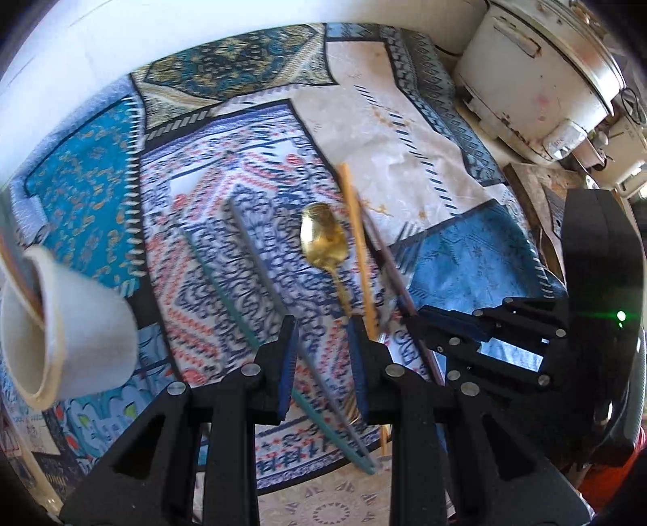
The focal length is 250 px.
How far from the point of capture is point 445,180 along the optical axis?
0.754ft

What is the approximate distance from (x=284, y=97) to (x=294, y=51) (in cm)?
8.5

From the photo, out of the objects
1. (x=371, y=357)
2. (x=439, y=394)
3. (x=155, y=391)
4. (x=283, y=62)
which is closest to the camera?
(x=439, y=394)

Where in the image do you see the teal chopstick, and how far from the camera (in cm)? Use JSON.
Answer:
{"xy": [220, 291], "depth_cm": 16.5}

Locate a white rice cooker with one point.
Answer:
(538,73)

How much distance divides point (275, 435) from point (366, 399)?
0.379 feet

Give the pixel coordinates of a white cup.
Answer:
(81,324)

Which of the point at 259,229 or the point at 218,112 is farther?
the point at 218,112

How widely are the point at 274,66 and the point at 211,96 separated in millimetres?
90

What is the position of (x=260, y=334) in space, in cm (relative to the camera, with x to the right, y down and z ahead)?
(-4.3, 5.0, 16.1)

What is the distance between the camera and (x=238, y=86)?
0.23m

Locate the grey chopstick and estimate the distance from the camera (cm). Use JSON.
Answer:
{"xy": [262, 274], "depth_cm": 17.4}

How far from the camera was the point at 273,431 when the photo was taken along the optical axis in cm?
14.1

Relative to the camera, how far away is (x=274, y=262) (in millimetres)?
178

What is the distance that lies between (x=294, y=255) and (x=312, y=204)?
0.128ft

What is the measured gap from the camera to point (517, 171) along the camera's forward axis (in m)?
0.25

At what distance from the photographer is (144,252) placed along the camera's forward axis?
0.16 m

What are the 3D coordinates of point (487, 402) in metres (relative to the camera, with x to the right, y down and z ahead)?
(0.052, 0.045, 0.057)

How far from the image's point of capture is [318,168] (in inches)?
8.15

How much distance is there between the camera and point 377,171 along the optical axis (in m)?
0.22

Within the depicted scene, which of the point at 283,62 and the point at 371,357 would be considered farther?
the point at 283,62
